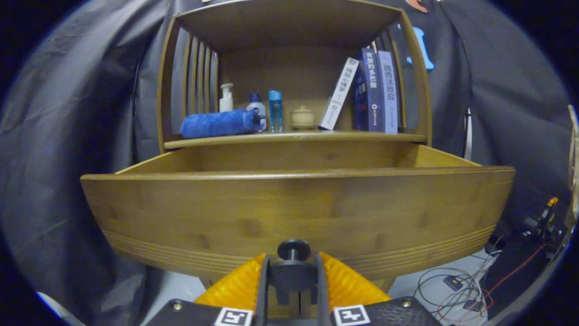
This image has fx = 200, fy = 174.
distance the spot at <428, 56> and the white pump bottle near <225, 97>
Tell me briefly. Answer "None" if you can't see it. They're about 93.4 cm apart.
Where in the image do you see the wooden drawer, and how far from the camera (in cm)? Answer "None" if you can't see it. <298, 212>, 15.1 cm
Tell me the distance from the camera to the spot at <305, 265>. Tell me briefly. Looks like 11.7 cm.
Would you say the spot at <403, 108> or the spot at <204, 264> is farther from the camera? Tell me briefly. Looks like the spot at <403, 108>.
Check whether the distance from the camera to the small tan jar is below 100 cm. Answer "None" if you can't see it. Yes.
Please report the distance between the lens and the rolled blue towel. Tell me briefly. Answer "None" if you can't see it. It's about 40.1 cm away.
